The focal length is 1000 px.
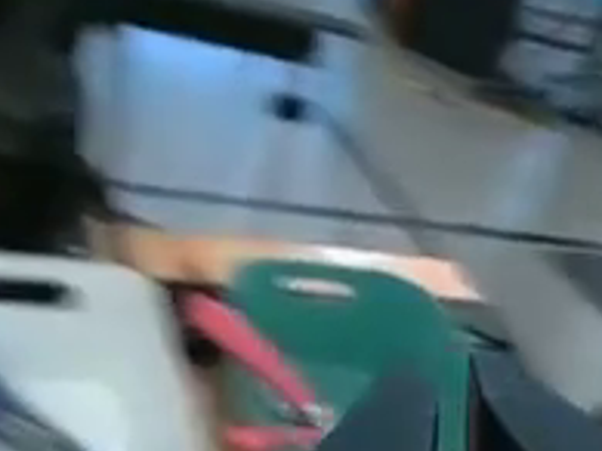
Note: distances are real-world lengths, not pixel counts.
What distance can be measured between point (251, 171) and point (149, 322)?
2581 mm

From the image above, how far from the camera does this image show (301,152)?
11.357 feet

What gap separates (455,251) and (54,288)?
8.314 feet

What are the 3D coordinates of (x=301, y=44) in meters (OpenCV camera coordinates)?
(0.002, -0.192, 1.067)

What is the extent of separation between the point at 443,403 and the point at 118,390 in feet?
0.658

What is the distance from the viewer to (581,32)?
5034mm

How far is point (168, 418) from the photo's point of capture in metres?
0.516

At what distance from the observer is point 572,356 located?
2618 millimetres

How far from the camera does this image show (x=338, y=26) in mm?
1061

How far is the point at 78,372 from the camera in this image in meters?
0.595

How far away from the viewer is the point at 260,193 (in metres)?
3.027

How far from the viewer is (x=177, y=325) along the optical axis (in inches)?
27.05

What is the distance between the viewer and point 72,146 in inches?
23.37

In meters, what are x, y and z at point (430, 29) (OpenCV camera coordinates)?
(0.640, -0.957, 4.857)

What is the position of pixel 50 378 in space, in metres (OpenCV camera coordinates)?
(-0.145, 0.089, 0.594)
